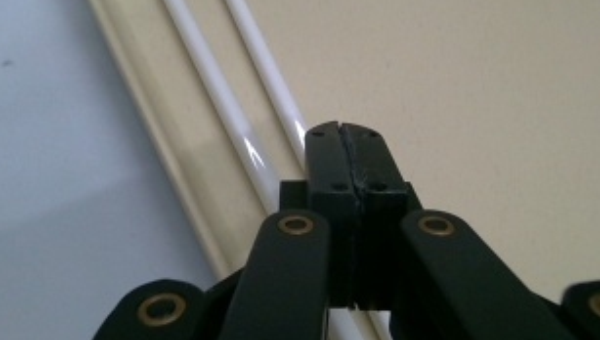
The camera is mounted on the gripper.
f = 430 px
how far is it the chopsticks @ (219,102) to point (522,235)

Straight line: 109 millimetres.

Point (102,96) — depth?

It's roughly 118 millimetres from the lens.

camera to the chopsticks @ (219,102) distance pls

Depth: 123 millimetres.

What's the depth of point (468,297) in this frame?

58 millimetres from the camera.

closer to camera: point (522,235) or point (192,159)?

point (192,159)

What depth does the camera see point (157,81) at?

About 122 millimetres.

